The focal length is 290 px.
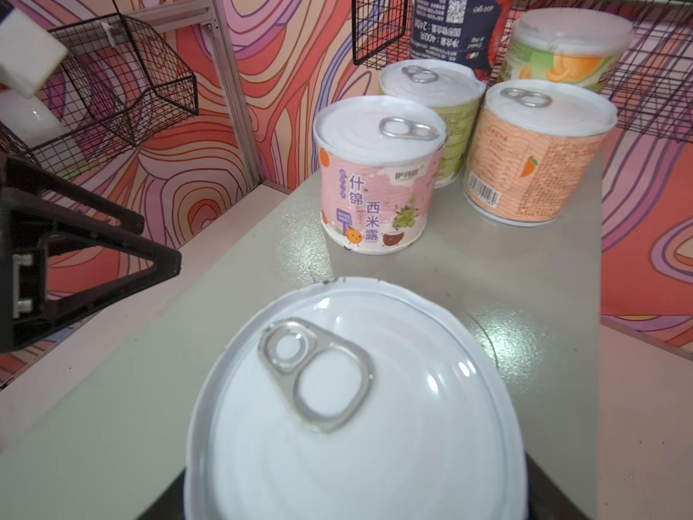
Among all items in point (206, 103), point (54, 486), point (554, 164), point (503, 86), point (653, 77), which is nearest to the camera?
point (54, 486)

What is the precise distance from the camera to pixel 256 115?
0.756m

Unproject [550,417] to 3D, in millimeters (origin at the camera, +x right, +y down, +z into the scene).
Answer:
(90, 65, 125)

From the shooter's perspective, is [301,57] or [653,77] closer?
[653,77]

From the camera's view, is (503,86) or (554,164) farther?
(503,86)

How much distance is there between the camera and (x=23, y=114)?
35.8 centimetres

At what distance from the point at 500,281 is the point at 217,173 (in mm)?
787

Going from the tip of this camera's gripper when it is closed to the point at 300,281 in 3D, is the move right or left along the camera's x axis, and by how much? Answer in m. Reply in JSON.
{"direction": "left", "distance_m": 0.029}

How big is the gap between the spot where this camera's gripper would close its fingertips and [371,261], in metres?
0.103

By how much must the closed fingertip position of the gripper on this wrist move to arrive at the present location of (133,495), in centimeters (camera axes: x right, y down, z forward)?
(-8.1, 3.2, 1.7)

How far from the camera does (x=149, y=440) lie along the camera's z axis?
0.123m

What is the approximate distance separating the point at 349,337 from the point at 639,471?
57.5cm

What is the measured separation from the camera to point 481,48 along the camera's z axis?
0.726ft

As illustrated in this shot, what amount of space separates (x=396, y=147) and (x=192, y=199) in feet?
2.402

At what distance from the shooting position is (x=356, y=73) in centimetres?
55.7

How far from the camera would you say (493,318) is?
0.508 ft

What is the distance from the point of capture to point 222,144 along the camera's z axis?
2.516 feet

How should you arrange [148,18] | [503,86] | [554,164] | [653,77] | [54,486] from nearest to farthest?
[54,486]
[554,164]
[503,86]
[653,77]
[148,18]

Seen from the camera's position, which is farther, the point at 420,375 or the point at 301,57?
the point at 301,57

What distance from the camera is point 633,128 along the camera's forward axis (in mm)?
391

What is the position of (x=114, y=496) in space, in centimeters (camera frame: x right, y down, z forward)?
(-8.6, 8.3, 11.1)

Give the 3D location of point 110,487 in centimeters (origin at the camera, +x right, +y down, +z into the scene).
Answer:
(-8.9, 8.1, 11.3)

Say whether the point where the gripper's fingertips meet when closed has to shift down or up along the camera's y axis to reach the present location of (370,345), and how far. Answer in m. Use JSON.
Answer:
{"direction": "up", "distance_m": 0.028}

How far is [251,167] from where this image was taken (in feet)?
2.810

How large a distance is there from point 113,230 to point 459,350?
17.6cm

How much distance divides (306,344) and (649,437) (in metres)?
0.616
